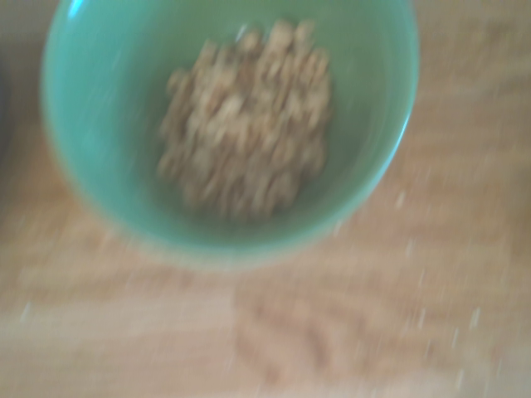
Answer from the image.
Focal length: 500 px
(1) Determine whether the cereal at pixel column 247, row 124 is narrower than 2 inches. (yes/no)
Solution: No.
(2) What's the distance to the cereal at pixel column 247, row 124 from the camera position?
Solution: Around 0.250 meters.
